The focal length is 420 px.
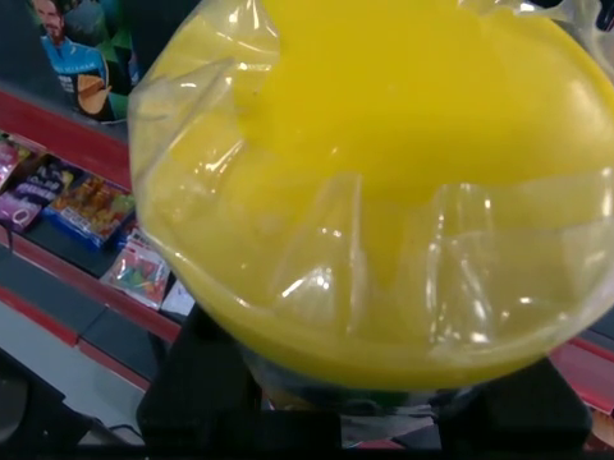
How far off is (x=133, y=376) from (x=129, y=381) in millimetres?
21

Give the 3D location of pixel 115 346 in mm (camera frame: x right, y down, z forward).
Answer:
(-501, 307, 1092)

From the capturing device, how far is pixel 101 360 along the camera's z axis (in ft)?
3.62

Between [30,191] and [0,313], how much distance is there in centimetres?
55.3

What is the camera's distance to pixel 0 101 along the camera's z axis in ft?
1.32

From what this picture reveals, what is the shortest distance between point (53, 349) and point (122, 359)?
22.4 centimetres

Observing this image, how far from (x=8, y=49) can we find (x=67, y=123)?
6.44 inches

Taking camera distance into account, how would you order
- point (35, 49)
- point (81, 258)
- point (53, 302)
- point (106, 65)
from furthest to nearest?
point (53, 302), point (81, 258), point (35, 49), point (106, 65)

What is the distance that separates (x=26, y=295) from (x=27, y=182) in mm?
465

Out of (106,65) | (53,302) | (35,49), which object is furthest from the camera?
(53,302)

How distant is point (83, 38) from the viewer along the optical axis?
0.30 meters

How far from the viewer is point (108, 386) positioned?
3.568ft

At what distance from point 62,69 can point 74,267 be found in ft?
1.77

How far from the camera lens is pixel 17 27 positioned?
0.48 metres

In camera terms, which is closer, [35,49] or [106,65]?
[106,65]

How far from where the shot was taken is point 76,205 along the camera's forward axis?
2.671 feet

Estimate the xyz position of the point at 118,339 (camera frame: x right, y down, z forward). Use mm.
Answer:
(-499, 290, 1103)

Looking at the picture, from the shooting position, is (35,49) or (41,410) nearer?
(41,410)

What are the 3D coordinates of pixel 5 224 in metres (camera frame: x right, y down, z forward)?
(-0.590, -0.011, 0.813)

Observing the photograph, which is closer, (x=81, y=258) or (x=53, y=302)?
(x=81, y=258)

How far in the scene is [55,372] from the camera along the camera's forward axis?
3.635ft

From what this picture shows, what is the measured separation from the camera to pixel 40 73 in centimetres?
41.7

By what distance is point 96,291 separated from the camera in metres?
0.76
